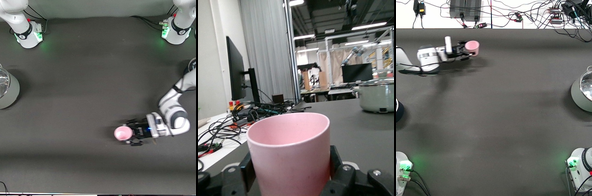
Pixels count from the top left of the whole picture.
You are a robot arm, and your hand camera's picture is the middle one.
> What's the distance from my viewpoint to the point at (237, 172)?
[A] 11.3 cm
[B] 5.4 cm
A
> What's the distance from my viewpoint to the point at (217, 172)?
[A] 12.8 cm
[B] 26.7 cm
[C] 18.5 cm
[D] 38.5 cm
D
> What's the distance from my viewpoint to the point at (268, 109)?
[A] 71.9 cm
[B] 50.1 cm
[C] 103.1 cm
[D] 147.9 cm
C
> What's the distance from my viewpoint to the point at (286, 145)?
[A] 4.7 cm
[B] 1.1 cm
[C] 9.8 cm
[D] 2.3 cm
C
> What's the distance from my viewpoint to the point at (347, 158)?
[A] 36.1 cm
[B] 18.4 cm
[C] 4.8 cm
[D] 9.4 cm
A
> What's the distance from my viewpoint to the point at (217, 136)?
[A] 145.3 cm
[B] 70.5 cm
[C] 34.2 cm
B
